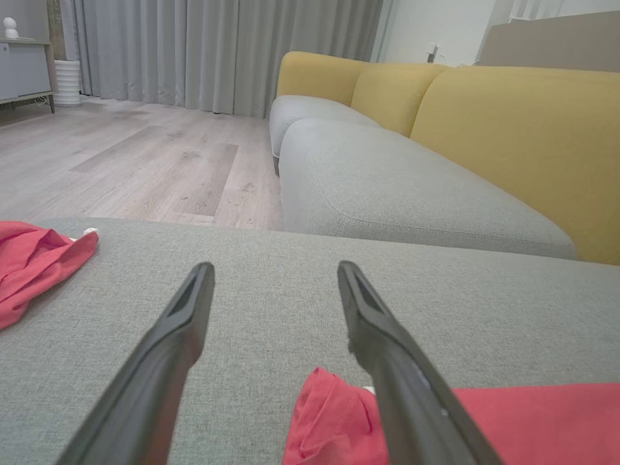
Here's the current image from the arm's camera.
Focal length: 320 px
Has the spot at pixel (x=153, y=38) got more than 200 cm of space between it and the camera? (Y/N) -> Y
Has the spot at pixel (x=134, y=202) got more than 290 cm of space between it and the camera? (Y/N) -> N
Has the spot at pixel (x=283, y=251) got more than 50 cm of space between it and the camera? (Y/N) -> N
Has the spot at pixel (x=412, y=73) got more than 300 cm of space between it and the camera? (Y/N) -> N
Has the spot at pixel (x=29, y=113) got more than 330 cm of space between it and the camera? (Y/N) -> N
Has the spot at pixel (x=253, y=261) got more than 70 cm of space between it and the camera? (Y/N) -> N
